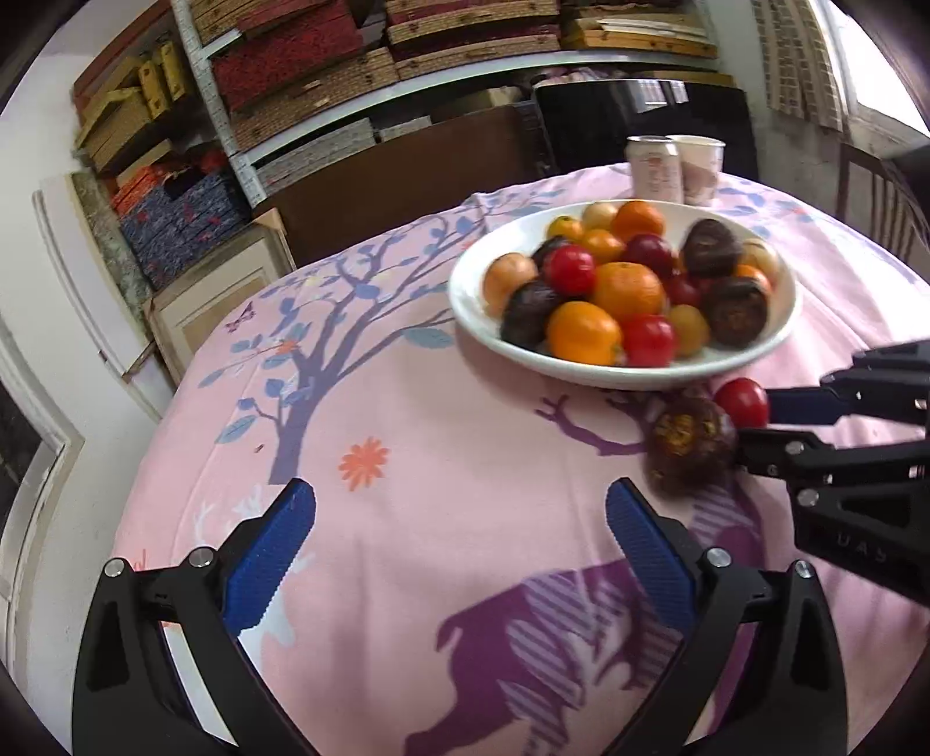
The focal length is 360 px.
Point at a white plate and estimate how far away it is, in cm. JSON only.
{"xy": [521, 234], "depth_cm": 30.6}
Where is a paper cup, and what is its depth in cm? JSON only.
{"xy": [702, 153], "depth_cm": 27.6}
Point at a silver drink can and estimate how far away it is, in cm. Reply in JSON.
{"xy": [654, 159], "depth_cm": 29.3}
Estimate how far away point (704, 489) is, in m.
0.12
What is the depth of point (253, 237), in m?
0.92
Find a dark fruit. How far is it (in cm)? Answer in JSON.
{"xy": [530, 305], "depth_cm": 17.8}
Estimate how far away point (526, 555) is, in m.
0.13
